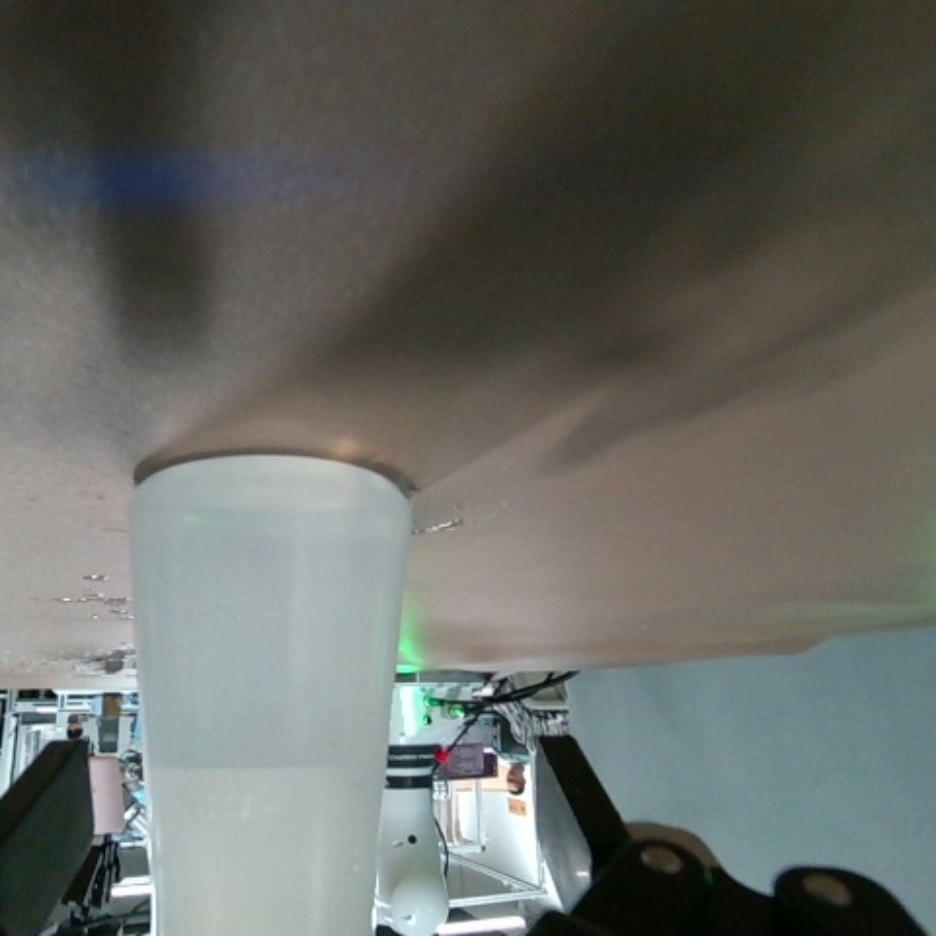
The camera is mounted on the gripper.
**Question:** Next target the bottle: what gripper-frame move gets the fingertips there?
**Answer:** Left: 0.010 meters; up: 0.017 meters; back: 0.005 meters.

